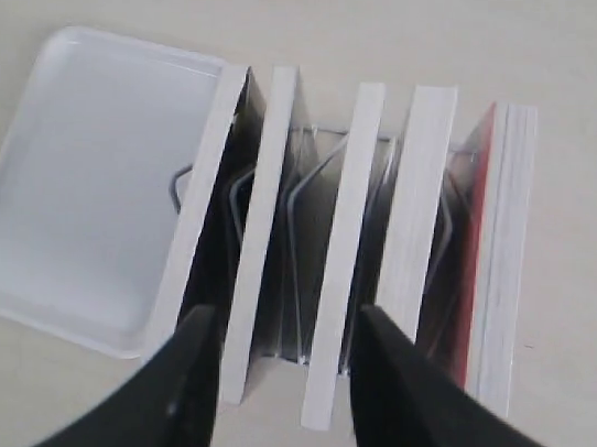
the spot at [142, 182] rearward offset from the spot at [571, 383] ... 6.4 cm.
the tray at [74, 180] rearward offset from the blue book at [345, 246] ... 24.5 cm.
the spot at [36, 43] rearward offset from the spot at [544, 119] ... 7.2 cm.
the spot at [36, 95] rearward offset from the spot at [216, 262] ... 22.6 cm.
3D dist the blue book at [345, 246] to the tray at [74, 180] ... 32.8 cm.
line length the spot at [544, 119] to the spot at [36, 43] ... 44.7 cm.
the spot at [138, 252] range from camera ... 45.0 cm.
